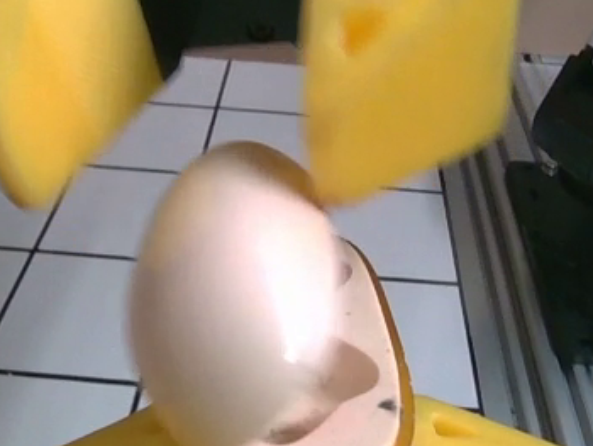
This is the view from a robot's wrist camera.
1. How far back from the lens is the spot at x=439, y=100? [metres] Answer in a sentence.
The camera sees the spot at x=439, y=100 at a depth of 0.081 m.
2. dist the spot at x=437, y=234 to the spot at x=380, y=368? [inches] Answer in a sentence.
The segment joining the spot at x=437, y=234 and the spot at x=380, y=368 has a length of 17.5 in.
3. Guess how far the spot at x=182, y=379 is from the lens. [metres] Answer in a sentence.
The distance between the lens and the spot at x=182, y=379 is 0.063 m.
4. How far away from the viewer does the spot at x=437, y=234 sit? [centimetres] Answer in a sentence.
In camera coordinates, the spot at x=437, y=234 has a depth of 50.6 cm.
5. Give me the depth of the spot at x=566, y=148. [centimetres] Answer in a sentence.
Seen from the camera, the spot at x=566, y=148 lies at a depth of 41.3 cm.
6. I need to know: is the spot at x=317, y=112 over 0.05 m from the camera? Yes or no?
Yes
